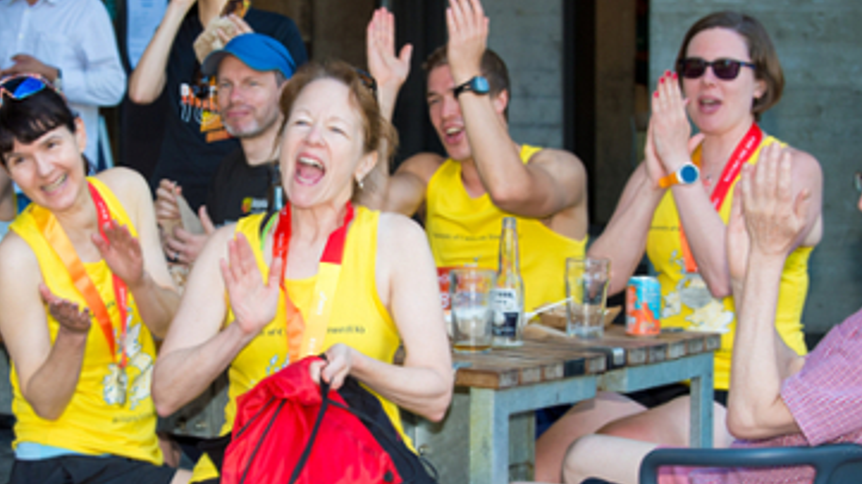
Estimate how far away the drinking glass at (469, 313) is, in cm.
365.0
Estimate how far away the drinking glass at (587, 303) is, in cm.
384.0
